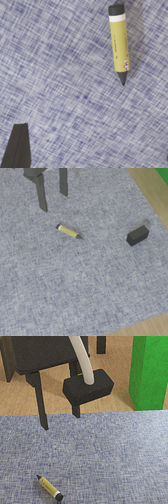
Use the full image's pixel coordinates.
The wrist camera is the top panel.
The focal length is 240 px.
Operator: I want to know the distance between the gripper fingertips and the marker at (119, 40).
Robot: 14.8 cm from the fingertips.
